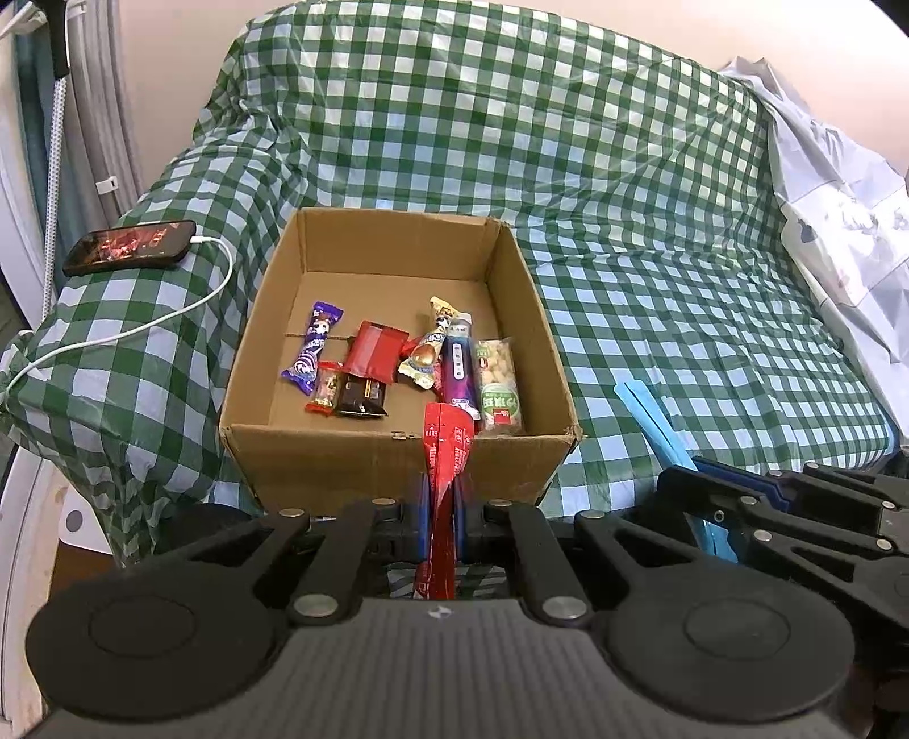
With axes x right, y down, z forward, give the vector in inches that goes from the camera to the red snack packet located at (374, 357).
(-2.8, -0.9, 17.0)
